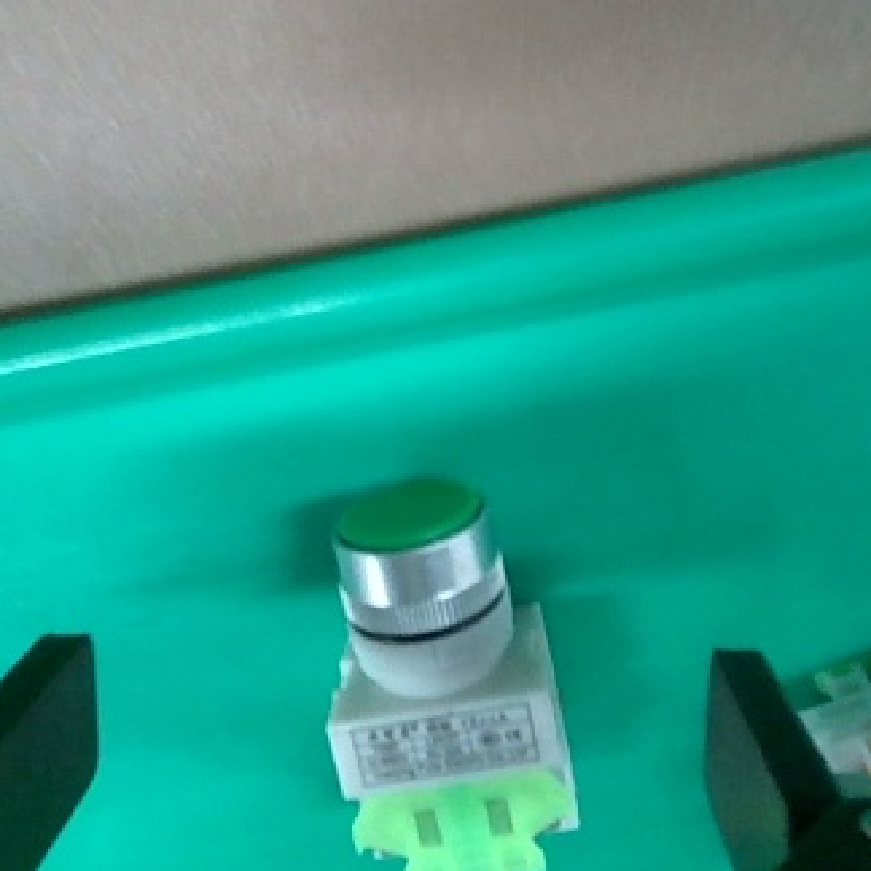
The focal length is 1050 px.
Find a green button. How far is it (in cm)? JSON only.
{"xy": [415, 514], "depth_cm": 17.4}
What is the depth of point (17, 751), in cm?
12.5
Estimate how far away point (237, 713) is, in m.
0.199
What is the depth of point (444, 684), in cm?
16.6
